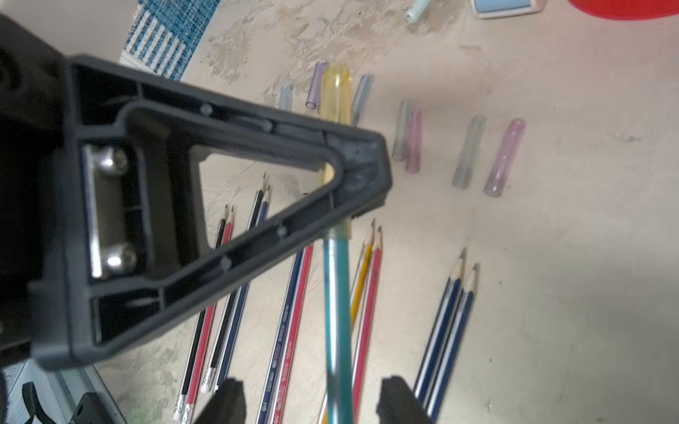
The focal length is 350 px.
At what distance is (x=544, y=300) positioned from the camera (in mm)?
194

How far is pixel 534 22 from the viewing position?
252mm

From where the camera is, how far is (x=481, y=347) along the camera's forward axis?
20.1 centimetres

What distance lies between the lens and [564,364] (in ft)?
0.593

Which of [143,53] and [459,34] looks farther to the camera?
[143,53]

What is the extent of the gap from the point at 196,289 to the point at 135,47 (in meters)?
0.574

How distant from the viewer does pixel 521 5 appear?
0.241 metres

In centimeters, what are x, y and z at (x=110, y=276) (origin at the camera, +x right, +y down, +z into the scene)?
(-5.4, 1.4, 7.7)

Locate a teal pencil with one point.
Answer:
(339, 353)

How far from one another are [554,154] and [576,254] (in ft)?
0.186

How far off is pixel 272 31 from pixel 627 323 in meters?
0.426

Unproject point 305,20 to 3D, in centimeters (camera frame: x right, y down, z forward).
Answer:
(-4.1, -20.8, 39.9)

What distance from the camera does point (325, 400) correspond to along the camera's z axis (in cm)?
22.9

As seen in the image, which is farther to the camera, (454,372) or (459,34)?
(459,34)

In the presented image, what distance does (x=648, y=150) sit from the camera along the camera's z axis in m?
0.194

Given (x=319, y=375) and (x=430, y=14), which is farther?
(x=430, y=14)

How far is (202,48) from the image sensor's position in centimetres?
52.0

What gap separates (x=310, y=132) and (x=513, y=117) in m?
0.187
